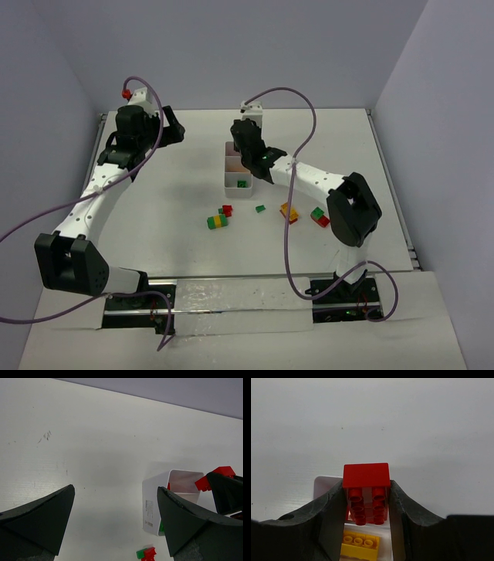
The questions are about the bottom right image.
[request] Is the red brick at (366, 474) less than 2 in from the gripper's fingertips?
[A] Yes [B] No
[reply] [A] Yes
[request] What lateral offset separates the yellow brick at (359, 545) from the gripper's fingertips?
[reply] left: 16 mm
